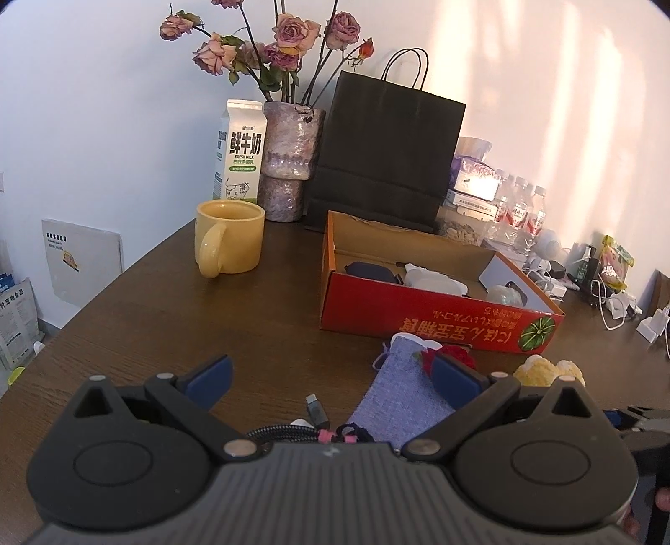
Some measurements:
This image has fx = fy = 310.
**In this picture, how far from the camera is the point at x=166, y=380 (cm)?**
I'd estimate 8.6 centimeters.

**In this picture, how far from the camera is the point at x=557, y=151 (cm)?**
I'd estimate 61.8 centimeters.

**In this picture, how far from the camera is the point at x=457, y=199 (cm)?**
I'd estimate 54.5 centimeters.

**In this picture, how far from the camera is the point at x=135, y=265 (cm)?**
I'd estimate 37.1 centimeters.

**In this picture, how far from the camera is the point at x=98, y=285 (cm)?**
I'd estimate 84.1 centimeters.

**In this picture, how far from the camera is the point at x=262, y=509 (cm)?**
I'd estimate 4.1 centimeters.

